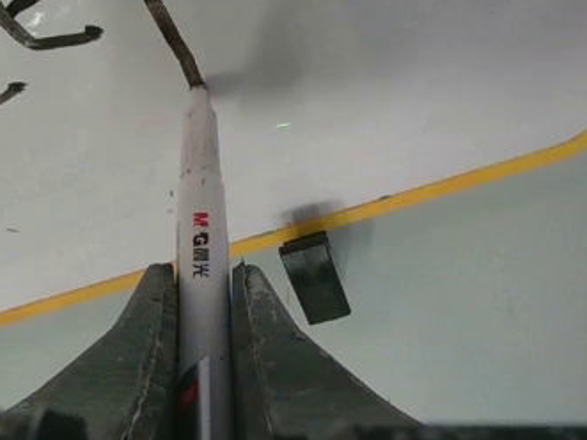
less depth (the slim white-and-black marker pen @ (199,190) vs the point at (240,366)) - The point at (240,366)
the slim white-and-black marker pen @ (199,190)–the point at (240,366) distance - 6 cm
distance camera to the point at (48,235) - 20 cm
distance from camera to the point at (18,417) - 3 cm
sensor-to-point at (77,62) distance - 16 cm
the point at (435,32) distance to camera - 17 cm
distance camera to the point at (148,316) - 11 cm
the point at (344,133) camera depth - 19 cm
